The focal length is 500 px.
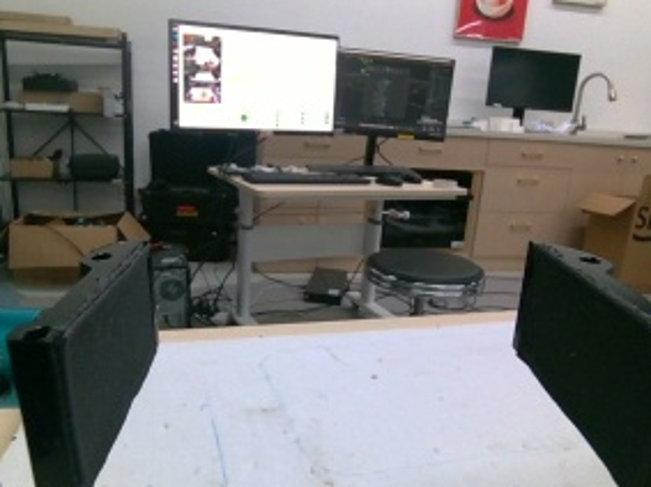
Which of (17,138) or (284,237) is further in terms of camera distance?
(17,138)

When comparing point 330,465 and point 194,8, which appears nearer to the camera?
point 330,465

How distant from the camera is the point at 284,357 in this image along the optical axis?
0.456 metres

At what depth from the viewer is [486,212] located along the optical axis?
9.957 ft

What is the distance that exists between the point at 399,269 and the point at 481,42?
104.76 inches

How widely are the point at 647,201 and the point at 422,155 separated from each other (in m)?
1.218

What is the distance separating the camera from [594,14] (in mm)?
3503

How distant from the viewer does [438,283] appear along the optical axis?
126.4 centimetres

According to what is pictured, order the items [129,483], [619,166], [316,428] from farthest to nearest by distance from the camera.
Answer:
1. [619,166]
2. [316,428]
3. [129,483]

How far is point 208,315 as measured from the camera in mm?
2110

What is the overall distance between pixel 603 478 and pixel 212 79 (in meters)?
1.636

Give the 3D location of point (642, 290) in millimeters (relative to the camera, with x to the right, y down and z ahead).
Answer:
(1778, 267, 2936)

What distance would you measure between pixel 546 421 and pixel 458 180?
2707 mm

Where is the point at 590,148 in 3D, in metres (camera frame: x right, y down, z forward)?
(1.581, -0.574, 3.120)

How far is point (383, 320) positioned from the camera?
22.21 inches

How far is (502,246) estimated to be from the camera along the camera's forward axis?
3.121 metres

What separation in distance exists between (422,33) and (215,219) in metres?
1.807

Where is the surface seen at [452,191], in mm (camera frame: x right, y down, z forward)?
(434, -179, 1774)

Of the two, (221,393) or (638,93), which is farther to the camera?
(638,93)

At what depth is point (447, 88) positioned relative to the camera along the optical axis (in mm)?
2033

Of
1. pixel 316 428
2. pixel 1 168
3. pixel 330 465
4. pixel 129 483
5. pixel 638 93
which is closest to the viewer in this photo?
pixel 129 483

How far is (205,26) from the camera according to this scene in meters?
1.640

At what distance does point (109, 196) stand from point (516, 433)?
2994mm
